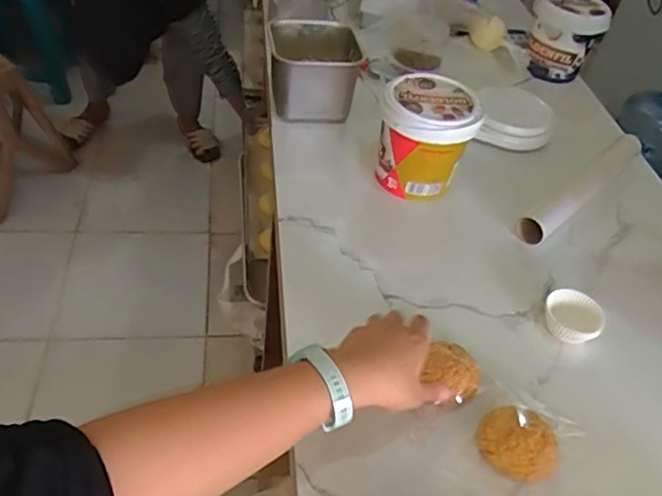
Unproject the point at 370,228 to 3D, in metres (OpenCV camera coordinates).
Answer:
(0.052, -0.025, 0.765)

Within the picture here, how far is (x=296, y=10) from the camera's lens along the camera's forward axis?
44.86 inches

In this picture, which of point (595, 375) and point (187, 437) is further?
point (595, 375)

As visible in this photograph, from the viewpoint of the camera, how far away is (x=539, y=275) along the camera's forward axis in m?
0.73

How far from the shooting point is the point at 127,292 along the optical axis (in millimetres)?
1713

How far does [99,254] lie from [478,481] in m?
1.56

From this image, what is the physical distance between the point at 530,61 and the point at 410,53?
0.22 m

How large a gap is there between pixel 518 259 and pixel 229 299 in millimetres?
594

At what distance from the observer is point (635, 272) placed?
757 millimetres

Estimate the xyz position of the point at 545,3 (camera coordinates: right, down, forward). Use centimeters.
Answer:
(38.7, -44.0, 105.2)

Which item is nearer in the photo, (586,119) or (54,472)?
(54,472)

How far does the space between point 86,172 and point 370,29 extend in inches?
52.85

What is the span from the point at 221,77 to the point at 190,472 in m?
1.58

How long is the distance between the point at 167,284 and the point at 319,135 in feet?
3.26

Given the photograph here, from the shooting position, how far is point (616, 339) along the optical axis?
67.3 centimetres

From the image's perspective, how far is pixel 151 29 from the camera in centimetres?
167.1

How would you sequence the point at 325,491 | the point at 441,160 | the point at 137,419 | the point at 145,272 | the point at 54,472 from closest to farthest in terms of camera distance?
the point at 54,472 < the point at 137,419 < the point at 325,491 < the point at 441,160 < the point at 145,272

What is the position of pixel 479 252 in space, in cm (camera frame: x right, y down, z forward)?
(19.2, 0.6, 75.3)

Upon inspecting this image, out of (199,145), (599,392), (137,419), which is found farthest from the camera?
(199,145)

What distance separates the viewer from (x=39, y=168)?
2.06 metres

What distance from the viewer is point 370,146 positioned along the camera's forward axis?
919 mm

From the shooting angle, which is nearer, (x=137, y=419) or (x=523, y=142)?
(x=137, y=419)

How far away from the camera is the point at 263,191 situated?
1.08 metres
